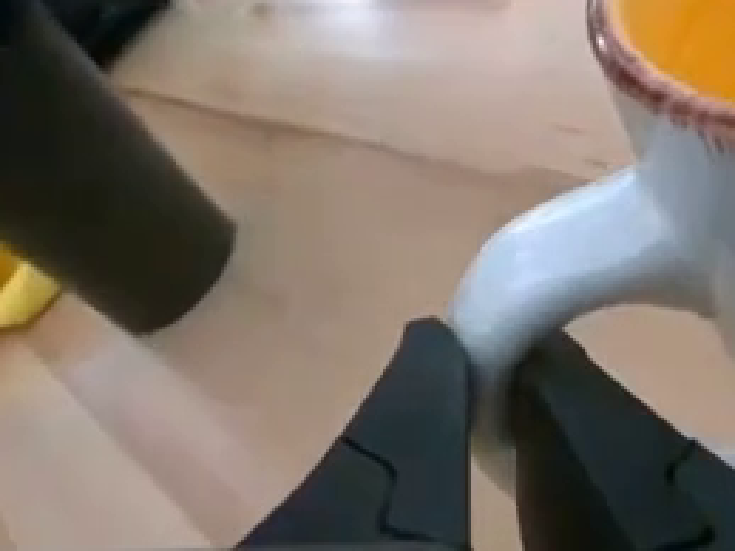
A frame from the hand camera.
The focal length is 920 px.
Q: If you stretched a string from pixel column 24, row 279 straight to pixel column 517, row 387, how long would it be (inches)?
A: 14.6 inches.
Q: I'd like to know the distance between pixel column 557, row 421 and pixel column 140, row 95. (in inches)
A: 19.3 inches.
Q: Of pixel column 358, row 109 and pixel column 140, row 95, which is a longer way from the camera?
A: Pixel column 140, row 95.
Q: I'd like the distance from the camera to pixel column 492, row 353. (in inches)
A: 3.9 inches.
